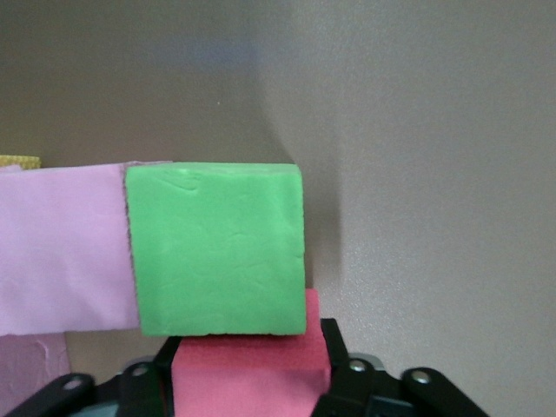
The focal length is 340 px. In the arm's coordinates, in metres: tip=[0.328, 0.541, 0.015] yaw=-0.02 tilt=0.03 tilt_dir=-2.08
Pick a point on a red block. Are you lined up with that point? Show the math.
Red block: pixel (248, 365)
Spot straight below the gripper: (257, 332)
Gap right in the picture ≈ 0.000 m
Gap up in the picture ≈ 0.010 m (measured parallel to the ground, though from here the point appears below the landing spot)
Picture right, in the arm's axes = (cos(yaw), sin(yaw)) = (cos(-0.02), sin(-0.02)) = (1.000, -0.020)
Picture up, in the arm's axes = (-sin(yaw), cos(yaw)) = (0.020, 1.000)
Move = gap right · picture right + gap up · picture up = 0.000 · (1.000, -0.020) + 0.010 · (0.020, 1.000) = (0.000, 0.010) m
New position = tip + move = (0.328, 0.541) + (0.000, 0.010) = (0.328, 0.551) m
Distance to move = √(0.000² + 0.010²) = 0.010 m
Lined up (within 0.02 m)? 0.010 < 0.02, so yes
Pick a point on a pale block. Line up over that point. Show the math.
Pale block: pixel (62, 251)
Spot straight below the gripper: (257, 332)
Gap right in the picture ≈ -0.063 m
Gap up in the picture ≈ 0.053 m
Picture right, in the arm's axes = (cos(yaw), sin(yaw)) = (cos(-0.02), sin(-0.02)) = (1.000, -0.020)
Picture up, in the arm's axes = (-sin(yaw), cos(yaw)) = (0.020, 1.000)
Move = gap right · picture right + gap up · picture up = -0.063 · (1.000, -0.020) + 0.053 · (0.020, 1.000) = (-0.062, 0.054) m
New position = tip + move = (0.328, 0.541) + (-0.062, 0.054) = (0.266, 0.595) m
Distance to move = √((-0.062)² + 0.054²) = 0.082 m
Lined up to begin with (within 0.02 m)? 0.082 ≥ 0.02, so no
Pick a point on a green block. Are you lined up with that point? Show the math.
Green block: pixel (216, 248)
Spot straight below the gripper: (257, 332)
Gap right in the picture ≈ -0.010 m
Gap up in the picture ≈ 0.053 m
Picture right, in the arm's axes = (cos(yaw), sin(yaw)) = (cos(-0.02), sin(-0.02)) = (1.000, -0.020)
Picture up, in the arm's axes = (-sin(yaw), cos(yaw)) = (0.020, 1.000)
Move = gap right · picture right + gap up · picture up = -0.010 · (1.000, -0.020) + 0.053 · (0.020, 1.000) = (-0.009, 0.053) m
New position = tip + move = (0.328, 0.541) + (-0.009, 0.053) = (0.319, 0.594) m
Distance to move = √((-0.009)² + 0.053²) = 0.054 m
Lined up (within 0.02 m)? 0.054 ≥ 0.02, so no
